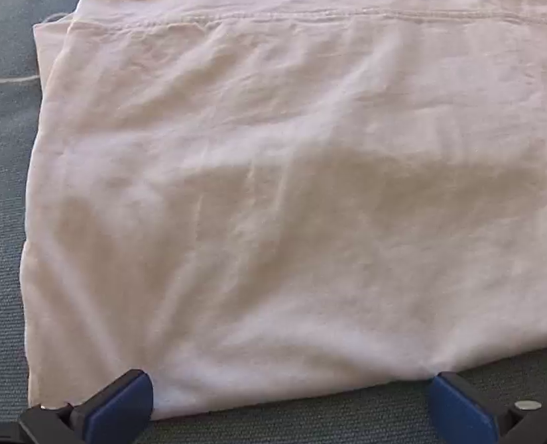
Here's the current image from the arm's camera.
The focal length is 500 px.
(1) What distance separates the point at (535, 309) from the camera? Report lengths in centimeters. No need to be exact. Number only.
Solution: 16
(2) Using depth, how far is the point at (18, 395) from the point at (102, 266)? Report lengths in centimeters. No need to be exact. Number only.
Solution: 6
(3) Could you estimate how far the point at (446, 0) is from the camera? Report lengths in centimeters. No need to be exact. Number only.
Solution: 25
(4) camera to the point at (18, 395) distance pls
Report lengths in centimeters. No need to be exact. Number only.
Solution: 14
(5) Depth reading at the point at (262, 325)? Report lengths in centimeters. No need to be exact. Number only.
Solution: 16
